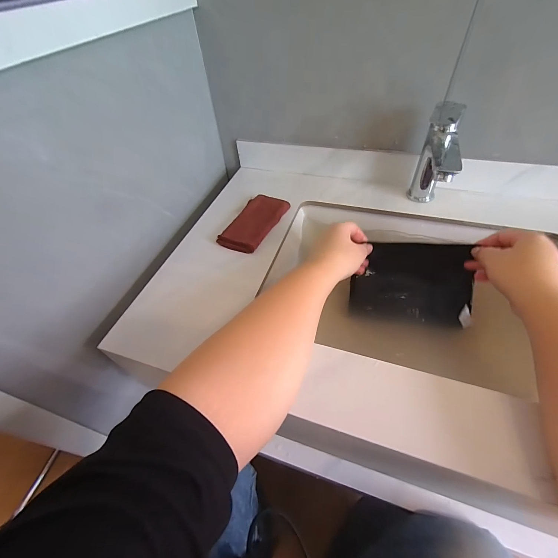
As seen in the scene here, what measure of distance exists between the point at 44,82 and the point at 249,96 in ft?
1.151

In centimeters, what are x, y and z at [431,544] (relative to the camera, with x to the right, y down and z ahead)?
(26.0, 45.3, 48.3)

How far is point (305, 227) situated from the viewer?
0.584 meters

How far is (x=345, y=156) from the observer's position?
1.916ft

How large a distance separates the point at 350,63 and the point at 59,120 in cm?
43.7

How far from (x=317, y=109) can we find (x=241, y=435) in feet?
1.835

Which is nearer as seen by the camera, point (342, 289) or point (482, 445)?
point (482, 445)

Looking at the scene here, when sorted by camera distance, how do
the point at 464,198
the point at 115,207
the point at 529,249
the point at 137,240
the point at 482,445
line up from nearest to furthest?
the point at 482,445 < the point at 529,249 < the point at 115,207 < the point at 137,240 < the point at 464,198

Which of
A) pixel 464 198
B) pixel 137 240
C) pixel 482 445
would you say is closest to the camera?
pixel 482 445

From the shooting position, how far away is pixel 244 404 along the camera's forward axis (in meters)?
0.266

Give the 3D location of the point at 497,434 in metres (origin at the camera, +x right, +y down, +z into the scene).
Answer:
(0.226, 0.161, 0.293)

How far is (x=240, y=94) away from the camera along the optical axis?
1.840ft

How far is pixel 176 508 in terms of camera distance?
201 mm

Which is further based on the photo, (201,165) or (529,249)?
(201,165)

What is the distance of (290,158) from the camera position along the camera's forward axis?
633 millimetres

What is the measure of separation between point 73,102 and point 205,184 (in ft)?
0.946

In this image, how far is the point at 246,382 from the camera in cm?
27.2

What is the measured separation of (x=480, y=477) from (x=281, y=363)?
0.217 meters

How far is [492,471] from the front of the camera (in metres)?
0.274

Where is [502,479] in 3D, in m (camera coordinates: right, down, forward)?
(0.212, 0.191, 0.269)

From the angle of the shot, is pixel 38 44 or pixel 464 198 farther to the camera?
pixel 464 198

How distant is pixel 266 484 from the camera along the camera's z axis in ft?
3.177

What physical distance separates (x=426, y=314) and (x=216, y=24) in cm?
61.5
